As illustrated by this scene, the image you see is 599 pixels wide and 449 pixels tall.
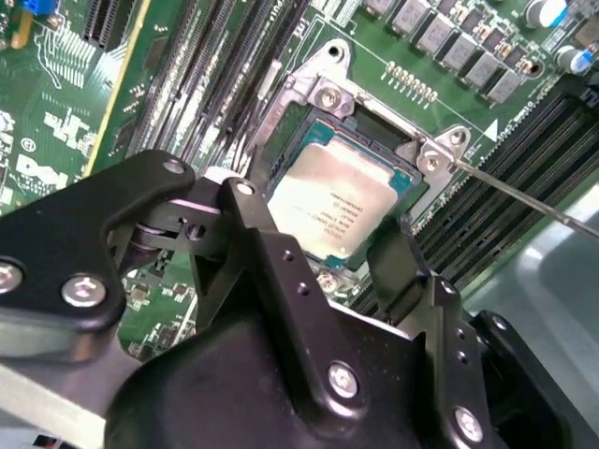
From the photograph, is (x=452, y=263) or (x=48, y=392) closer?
(x=48, y=392)

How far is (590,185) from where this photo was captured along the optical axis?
152mm

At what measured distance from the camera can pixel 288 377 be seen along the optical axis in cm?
6.4

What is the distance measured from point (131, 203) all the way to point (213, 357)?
41mm

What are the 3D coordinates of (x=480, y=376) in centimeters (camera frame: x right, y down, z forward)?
(4.1, 3.4, 8.2)

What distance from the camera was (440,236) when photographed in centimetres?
16.2

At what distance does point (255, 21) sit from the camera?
0.118 meters

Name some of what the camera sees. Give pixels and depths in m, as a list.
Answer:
- cpu [333, 187]: 0.142 m

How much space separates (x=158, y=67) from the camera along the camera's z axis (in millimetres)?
123

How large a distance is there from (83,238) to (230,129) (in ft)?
0.260

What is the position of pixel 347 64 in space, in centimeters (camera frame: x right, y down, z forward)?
(1.7, -5.4, 12.5)

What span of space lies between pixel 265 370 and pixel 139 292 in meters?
0.138

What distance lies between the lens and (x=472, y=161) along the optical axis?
5.71 inches

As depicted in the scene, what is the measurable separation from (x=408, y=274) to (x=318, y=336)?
65mm

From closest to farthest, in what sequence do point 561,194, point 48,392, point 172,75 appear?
point 48,392 → point 172,75 → point 561,194

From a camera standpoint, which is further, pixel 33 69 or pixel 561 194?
pixel 561 194

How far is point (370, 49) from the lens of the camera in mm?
123

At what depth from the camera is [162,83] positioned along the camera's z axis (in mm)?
127
